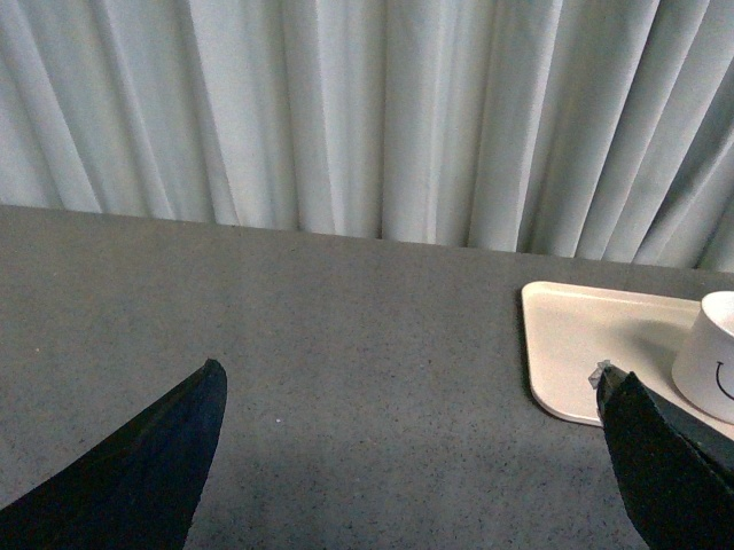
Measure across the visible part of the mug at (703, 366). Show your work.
Actual size ≈ 9.8 cm
Edges: (703, 299), (703, 410)
Size in the image = 410 - 299 = 111 px
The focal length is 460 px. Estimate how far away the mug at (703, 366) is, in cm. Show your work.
Distance = focal length · actual size / size in the image = 460 · 9.8 / 111 = 40.6 cm
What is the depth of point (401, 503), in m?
0.328
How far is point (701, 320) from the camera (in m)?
0.396
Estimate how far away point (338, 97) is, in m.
0.618
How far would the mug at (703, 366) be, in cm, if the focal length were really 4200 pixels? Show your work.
Distance = focal length · actual size / size in the image = 4200 · 9.8 / 111 = 370.8 cm
